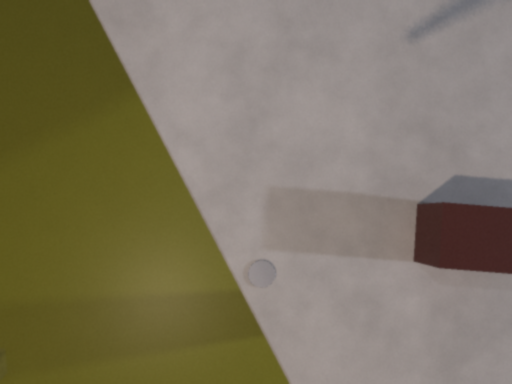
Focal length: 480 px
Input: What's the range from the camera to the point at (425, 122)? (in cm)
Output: 44.1 cm
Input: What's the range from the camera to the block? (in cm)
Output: 37.8 cm
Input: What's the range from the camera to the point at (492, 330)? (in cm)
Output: 43.2 cm
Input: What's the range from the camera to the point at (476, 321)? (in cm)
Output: 43.3 cm
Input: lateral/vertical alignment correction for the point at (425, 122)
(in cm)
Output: 17.0 cm right, 3.0 cm up
